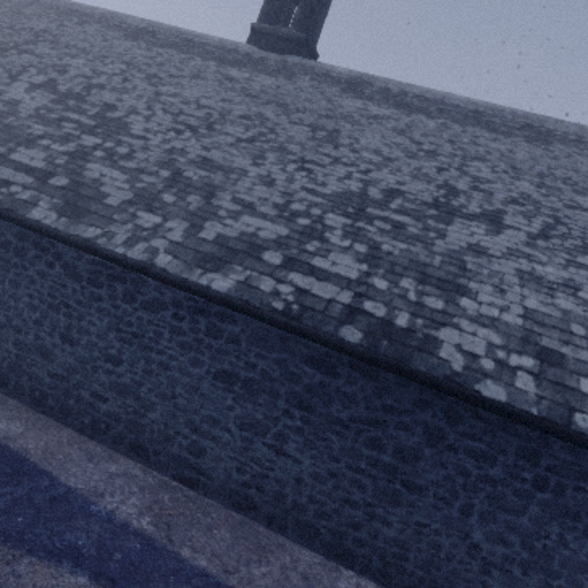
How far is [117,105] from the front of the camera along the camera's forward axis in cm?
1197

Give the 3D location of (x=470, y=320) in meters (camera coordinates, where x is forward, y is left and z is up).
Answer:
(7.85, -2.70, -0.36)

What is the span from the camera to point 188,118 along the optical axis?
11814 millimetres

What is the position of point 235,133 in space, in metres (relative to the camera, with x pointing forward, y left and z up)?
(11.51, 1.34, 3.73)

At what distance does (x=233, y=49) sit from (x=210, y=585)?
13482mm

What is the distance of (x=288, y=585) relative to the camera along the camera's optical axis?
700cm

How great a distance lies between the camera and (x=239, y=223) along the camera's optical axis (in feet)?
30.1

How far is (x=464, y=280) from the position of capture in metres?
8.41

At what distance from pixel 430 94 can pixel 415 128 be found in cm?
183

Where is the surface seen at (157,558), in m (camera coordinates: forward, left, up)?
(6.71, 1.57, -3.02)

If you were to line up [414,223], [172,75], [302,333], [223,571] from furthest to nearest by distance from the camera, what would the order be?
[172,75] > [414,223] > [302,333] > [223,571]

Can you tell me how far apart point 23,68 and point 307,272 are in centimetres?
1011

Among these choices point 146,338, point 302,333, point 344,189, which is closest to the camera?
point 302,333

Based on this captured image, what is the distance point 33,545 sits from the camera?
6268mm

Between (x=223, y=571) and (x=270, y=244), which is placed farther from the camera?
(x=270, y=244)

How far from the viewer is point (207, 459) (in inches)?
326

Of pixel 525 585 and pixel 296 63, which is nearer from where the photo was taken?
pixel 525 585

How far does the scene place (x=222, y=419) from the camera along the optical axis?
27.0ft

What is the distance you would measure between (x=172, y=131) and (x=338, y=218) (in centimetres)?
464

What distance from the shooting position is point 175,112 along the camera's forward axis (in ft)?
39.3

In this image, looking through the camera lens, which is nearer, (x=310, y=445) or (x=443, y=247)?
(x=310, y=445)

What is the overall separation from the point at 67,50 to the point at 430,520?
14426mm

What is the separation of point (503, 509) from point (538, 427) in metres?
1.21
